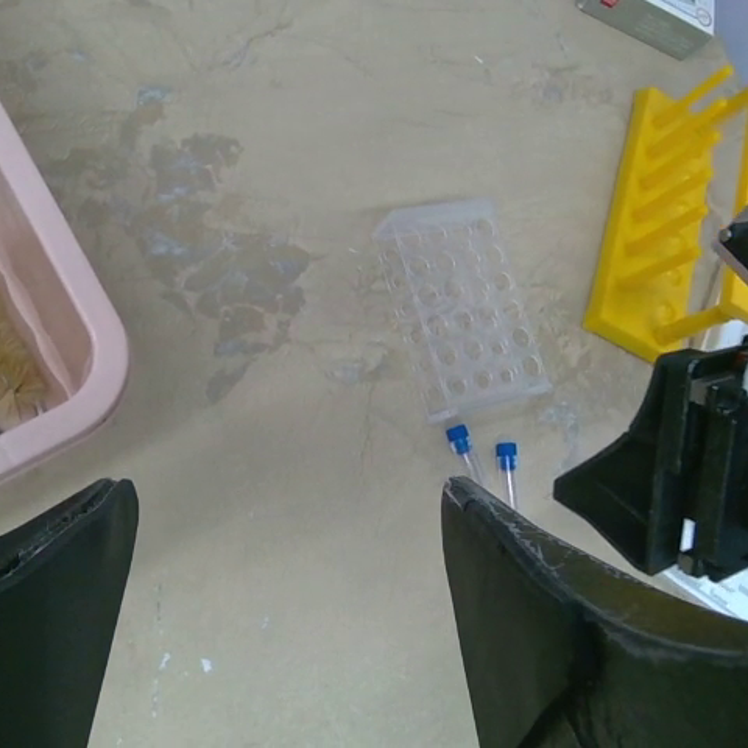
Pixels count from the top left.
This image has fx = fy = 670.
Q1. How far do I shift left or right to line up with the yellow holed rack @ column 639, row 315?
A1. Right: 24.0 centimetres

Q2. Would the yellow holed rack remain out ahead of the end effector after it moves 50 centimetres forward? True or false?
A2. False

